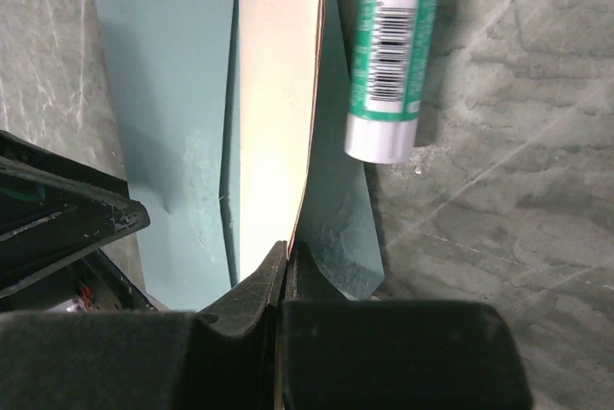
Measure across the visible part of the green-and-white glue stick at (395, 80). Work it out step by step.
Physical span ≈ 1.9 cm
Edges: (352, 75), (423, 84)
Apparent span = √((423 − 352)² + (84 − 75)²) = 72 px
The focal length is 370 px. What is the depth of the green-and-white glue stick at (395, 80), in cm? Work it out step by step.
Distance = focal length × physical span / apparent span = 370 × 1.9 / 72 = 9.8 cm
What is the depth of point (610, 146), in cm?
8.3
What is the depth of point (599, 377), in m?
0.10
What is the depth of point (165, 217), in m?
0.22
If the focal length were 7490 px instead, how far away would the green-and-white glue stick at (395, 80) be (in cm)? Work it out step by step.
Distance = focal length × physical span / apparent span = 7490 × 1.9 / 72 = 197.7 cm
